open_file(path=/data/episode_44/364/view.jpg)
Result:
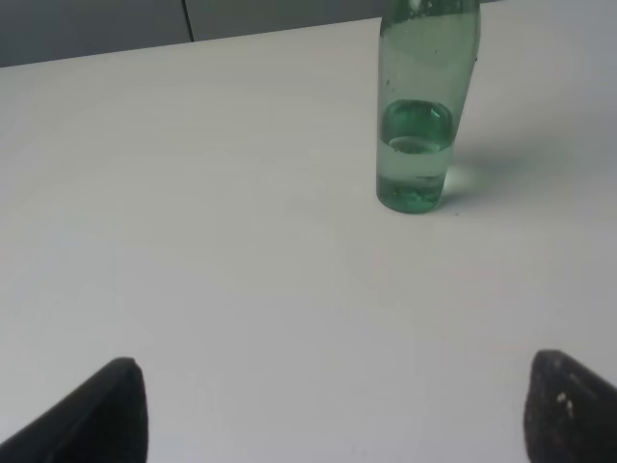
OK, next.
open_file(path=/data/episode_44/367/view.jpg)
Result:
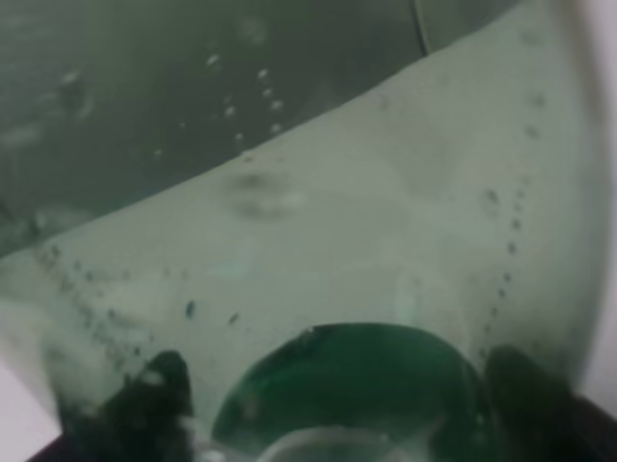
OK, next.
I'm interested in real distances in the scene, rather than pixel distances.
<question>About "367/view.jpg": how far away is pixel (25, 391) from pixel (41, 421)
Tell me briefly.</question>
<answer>roughly 0.9 inches</answer>
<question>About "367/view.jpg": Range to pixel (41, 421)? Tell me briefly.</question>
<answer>Maybe 9.5 inches.</answer>
